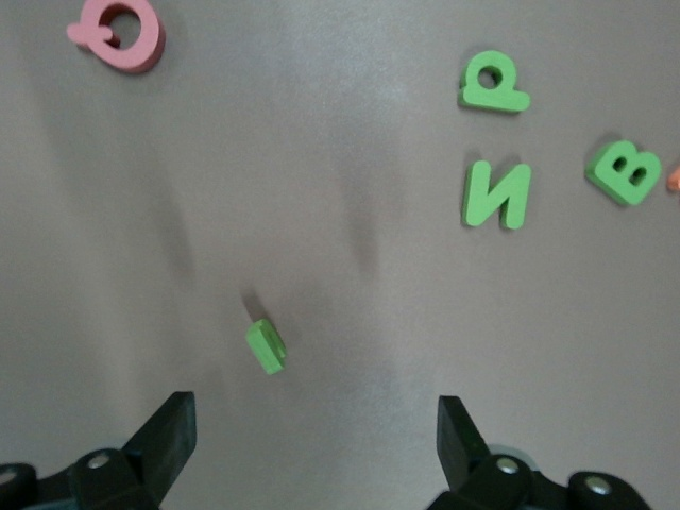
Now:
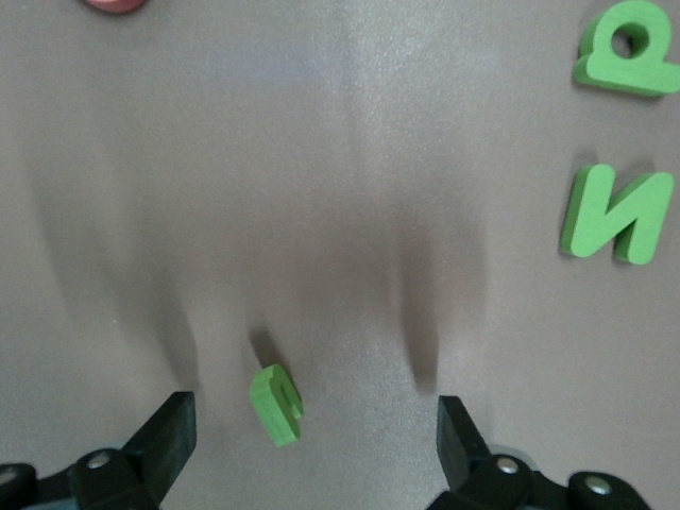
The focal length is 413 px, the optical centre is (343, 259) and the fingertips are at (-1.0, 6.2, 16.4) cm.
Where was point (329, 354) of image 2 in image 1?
[303, 309]
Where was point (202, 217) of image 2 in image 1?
[202, 213]
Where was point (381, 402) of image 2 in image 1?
[344, 343]
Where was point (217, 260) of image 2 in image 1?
[214, 245]
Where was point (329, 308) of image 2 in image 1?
[300, 276]
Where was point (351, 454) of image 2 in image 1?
[324, 384]
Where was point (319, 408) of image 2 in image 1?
[298, 350]
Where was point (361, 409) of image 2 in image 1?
[329, 349]
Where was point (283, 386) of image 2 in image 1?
[270, 334]
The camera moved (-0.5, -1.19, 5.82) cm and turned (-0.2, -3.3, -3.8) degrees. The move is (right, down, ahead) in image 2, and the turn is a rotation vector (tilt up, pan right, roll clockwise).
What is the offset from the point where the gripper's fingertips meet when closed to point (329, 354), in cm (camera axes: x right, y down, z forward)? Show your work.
Match in image 1: (303, 309)
Lens distortion: small
Without the rotation = (303, 309) rotated by (0.2, 3.3, 3.8) degrees = (324, 305)
Disparity in y = 305 - 354 = -49 px
Pixels from centre = 305 - 259 = 46 px
Depth = (focal length * move down - pixels from centre * move ahead) / disparity = (413 * (-1.19) - 46 * 5.82) / (-49) = (-491.47 - 267.72) / (-49) = -759.19 / (-49) = 15.5 cm
Right of the camera = (x - centre x) * depth / focal length = (329 - 343) * 15.5 / 413 = -0.5 cm
Down from the camera = (y - centre y) * depth / focal length = (354 - 259) * 15.5 / 413 = 3.6 cm
From the fingertips = (right, down, depth) - fingertips = (-0.5, 3.6, 15.5) - (-1.0, 6.2, 16.4) = (0.5, -2.6, -0.9) cm
Is that point where the fingertips would close? no
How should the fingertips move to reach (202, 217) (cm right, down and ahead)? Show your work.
Match in image 1: (202, 213)
Lens distortion: small
Without the rotation = (202, 213) rotated by (0.2, 3.3, 3.8) degrees = (231, 204)
Disparity in x = 231 - 202 = 29 px
Pixels from centre = 231 - 343 = -112 px
Depth = (focal length * move right - pixels from centre * move ahead) / disparity = (413 * (-0.5) - (-112) * 5.82) / 29 = (-206.5 - (-651.84)) / 29 = 445.34 / 29 = 15.4 cm
Right of the camera = (x - centre x) * depth / focal length = (202 - 343) * 15.4 / 413 = -5.3 cm
Down from the camera = (y - centre y) * depth / focal length = (217 - 259) * 15.4 / 413 = -1.6 cm
From the fingertips = (right, down, depth) - fingertips = (-5.3, -1.6, 15.4) - (-1.0, 6.2, 16.4) = (-4.3, -7.8, -1.0) cm
Is that point where the fingertips would close? no
